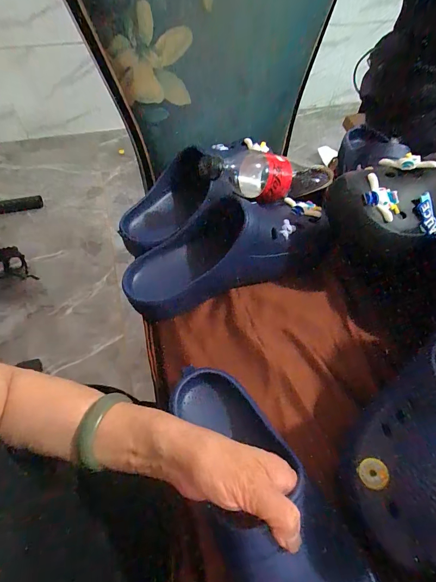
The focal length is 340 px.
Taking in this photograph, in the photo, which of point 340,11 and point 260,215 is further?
point 340,11

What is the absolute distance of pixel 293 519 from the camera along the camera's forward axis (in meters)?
0.223

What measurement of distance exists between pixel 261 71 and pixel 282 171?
1.244 ft

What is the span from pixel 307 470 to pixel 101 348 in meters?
0.872

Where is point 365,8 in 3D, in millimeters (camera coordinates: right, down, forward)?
(803, -1543, 1831)

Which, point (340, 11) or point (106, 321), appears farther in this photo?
point (340, 11)

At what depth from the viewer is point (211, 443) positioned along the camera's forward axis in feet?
0.829

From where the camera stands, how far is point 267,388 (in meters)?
0.392

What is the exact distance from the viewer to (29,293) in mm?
1159

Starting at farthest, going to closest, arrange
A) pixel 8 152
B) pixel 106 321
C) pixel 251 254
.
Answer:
pixel 8 152, pixel 106 321, pixel 251 254

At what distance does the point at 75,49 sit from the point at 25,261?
1.001 metres

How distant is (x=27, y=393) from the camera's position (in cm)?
31.5

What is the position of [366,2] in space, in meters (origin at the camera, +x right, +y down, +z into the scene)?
(0.800, -1.549, 1.803)

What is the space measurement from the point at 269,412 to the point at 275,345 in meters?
0.090

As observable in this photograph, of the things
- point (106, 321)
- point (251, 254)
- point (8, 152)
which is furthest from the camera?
point (8, 152)

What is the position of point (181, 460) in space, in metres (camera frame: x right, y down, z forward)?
(-0.028, 0.127, 0.251)

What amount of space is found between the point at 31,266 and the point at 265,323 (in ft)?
3.562

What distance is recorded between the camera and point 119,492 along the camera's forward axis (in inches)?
12.80

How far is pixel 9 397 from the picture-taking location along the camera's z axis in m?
0.309

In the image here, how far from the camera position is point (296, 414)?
0.374m

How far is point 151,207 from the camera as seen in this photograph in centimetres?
51.6

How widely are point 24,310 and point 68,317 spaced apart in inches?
5.71
